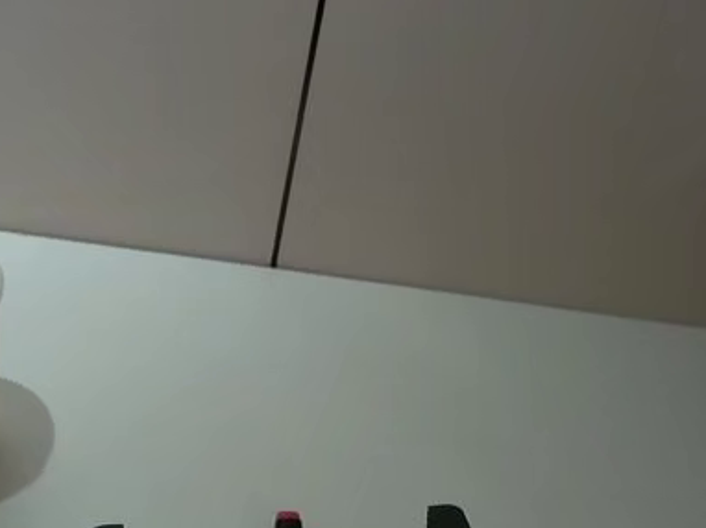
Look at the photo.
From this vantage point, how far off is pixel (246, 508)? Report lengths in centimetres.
37.0 cm
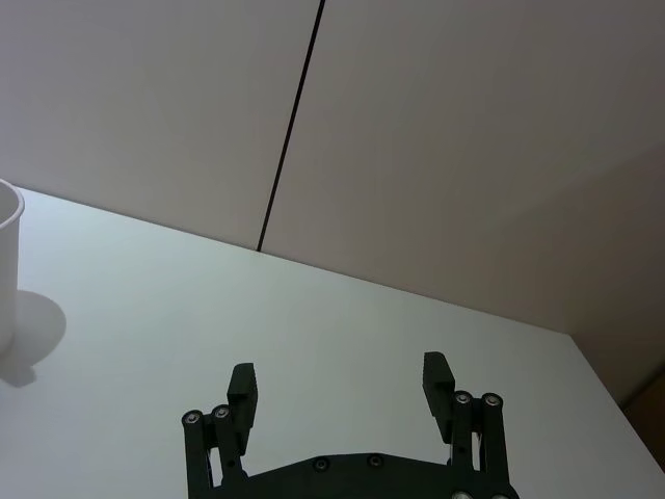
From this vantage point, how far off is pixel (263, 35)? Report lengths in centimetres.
35.9 cm
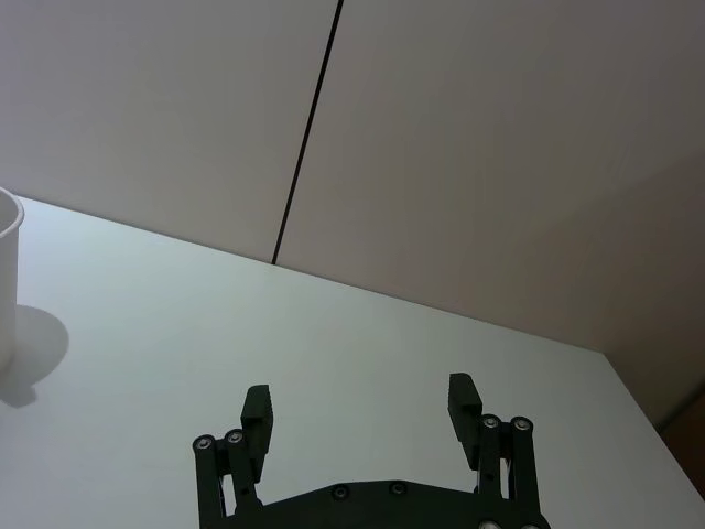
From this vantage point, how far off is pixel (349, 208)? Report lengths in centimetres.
44.5 cm
